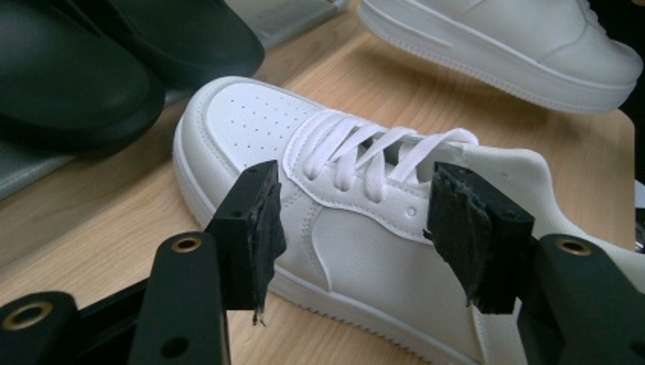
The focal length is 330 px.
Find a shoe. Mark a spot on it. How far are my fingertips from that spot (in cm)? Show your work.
Where the fingertips would meet: pixel (350, 204), depth ≈ 11.4 cm
Shoe: pixel (361, 269), depth ≈ 15.6 cm
Forward = object depth - fingertip depth = 15.6 - 11.4 = 4.2 cm
Right of the fingertips ≈ 0.9 cm
Down from the fingertips ≈ 3.4 cm
Distance = √(forward² + right² + down²) = √(4.2² + 0.9² + 3.4²) = 5.5 cm
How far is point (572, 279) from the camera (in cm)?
6.0
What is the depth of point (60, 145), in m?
0.173
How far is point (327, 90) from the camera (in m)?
0.299
